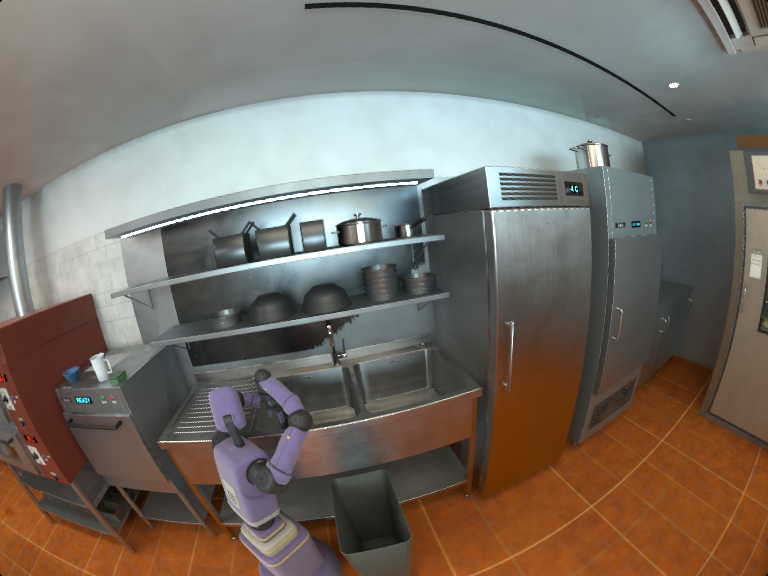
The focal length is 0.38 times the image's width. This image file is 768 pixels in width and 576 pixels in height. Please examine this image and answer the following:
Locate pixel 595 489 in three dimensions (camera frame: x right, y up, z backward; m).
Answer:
(1.365, -1.300, -1.176)

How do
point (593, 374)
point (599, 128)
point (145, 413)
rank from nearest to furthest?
point (145, 413) < point (593, 374) < point (599, 128)

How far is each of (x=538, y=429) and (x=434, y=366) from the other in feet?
2.507

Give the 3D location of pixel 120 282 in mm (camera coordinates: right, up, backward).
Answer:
(-1722, 36, -1329)

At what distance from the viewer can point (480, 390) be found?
1.251 metres

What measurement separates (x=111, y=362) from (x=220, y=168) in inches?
53.19

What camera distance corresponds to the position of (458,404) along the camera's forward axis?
4.079 feet

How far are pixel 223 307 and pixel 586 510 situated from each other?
2550 millimetres

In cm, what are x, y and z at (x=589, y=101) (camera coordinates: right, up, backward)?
(156.1, 141.7, -146.9)

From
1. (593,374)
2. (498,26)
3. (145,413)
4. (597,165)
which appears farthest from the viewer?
(593,374)

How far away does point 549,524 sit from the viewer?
1074mm

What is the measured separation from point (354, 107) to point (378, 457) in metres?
1.922

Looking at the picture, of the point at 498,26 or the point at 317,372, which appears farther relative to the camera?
the point at 317,372

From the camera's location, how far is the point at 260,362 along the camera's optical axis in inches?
64.98

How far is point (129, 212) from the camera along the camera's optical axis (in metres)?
1.276

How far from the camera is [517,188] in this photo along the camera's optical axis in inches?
41.09

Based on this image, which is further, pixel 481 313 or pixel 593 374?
pixel 593 374

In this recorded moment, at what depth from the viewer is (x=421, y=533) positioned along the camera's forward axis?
4.073ft

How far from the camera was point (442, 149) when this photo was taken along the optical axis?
167.3cm

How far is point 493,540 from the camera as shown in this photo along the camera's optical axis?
3.580 feet

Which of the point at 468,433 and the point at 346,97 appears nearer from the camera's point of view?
the point at 468,433

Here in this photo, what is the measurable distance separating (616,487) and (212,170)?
3.213m

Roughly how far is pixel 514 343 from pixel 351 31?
1.531 metres
